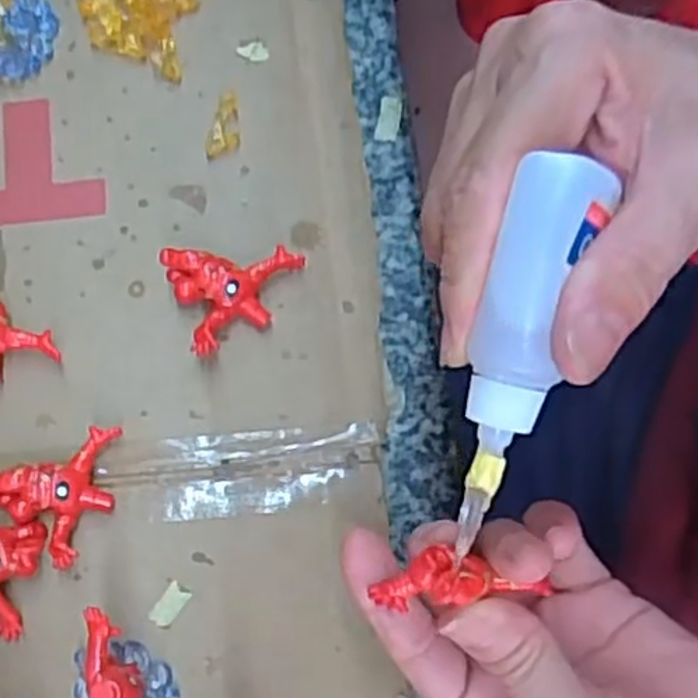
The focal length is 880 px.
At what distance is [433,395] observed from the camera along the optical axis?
32.1 centimetres

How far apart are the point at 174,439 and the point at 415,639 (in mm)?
109

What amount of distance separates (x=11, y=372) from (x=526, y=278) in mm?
188

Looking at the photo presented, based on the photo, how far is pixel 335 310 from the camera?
0.323 meters

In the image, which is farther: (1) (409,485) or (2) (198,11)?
(2) (198,11)

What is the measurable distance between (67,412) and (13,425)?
0.067 feet

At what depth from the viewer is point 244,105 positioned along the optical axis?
0.339 metres

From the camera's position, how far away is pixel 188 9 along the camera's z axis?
348 millimetres

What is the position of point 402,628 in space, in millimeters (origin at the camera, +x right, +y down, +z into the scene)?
(15, 83, 255)

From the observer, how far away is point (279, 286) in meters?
0.323

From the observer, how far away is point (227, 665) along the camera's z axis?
0.933 ft

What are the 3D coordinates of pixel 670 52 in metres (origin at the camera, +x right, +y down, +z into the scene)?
(0.072, -0.067, 0.223)

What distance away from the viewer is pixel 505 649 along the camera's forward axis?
0.795ft

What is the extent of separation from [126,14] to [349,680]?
0.259 m

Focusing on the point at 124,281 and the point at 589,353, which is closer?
the point at 589,353

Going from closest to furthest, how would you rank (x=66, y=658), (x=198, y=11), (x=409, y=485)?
(x=66, y=658), (x=409, y=485), (x=198, y=11)

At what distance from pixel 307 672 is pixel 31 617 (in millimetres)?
96

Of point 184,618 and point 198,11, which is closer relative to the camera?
point 184,618

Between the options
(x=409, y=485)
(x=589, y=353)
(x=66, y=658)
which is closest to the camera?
(x=589, y=353)

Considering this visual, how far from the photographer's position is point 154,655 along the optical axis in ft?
0.923

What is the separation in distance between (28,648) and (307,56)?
0.242 m

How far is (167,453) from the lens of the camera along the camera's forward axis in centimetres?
30.3

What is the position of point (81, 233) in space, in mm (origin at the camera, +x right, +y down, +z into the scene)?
(-100, -43, 323)
